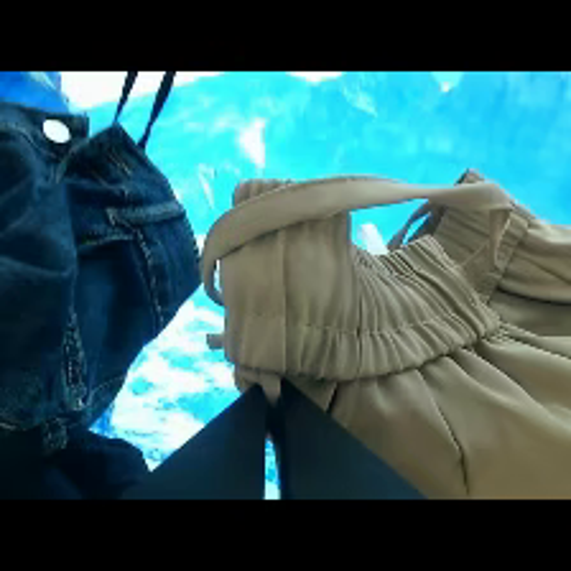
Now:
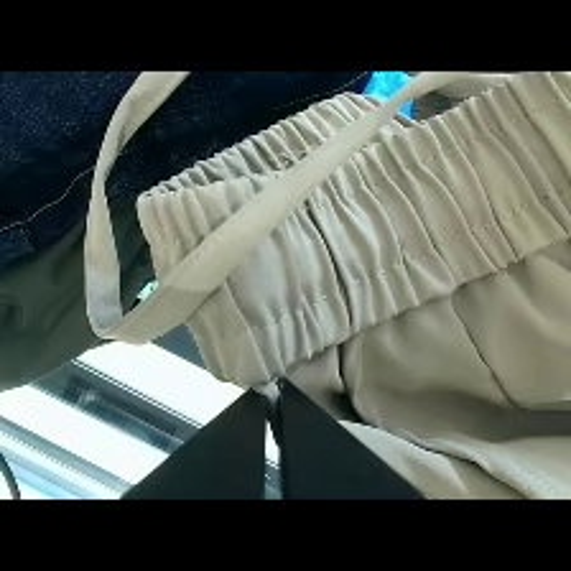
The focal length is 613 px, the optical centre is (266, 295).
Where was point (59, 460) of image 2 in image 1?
out of view
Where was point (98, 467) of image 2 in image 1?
out of view
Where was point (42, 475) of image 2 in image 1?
out of view
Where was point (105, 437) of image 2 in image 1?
out of view
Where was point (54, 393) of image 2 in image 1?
out of view
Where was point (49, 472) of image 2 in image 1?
out of view
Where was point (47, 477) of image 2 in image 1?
out of view
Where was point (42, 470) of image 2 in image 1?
out of view
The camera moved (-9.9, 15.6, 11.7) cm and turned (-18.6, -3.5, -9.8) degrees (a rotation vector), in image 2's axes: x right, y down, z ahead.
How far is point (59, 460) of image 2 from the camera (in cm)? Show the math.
In image 1: out of view, so can't triangulate
Depth ≈ 32.9 cm
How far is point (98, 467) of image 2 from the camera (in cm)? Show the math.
In image 1: out of view, so can't triangulate
Depth ≈ 32.8 cm
